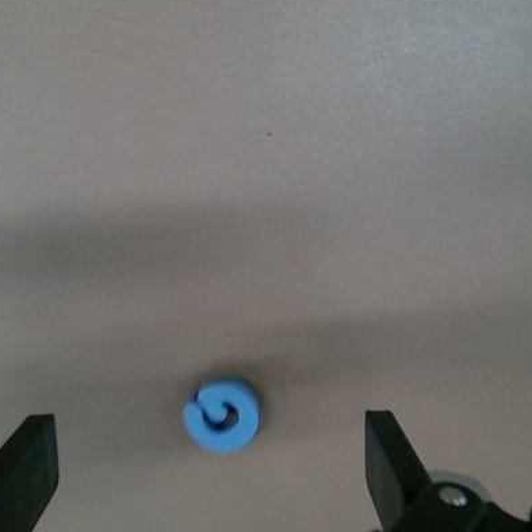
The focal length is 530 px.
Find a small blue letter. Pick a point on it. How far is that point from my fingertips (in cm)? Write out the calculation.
Where the fingertips would meet: pixel (210, 421), depth ≈ 16.4 cm
Small blue letter: pixel (221, 413), depth ≈ 22.6 cm
Forward = object depth − fingertip depth = 22.6 − 16.4 = 6.2 cm
Right of the fingertips ≈ 0.0 cm
Down from the fingertips ≈ 1.9 cm
Distance = √(forward² + right² + down²) = √(6.2² + 0.0² + 1.9²) = 6.5 cm
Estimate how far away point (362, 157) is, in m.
0.214
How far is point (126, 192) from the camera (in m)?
0.219
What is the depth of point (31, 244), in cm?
22.4
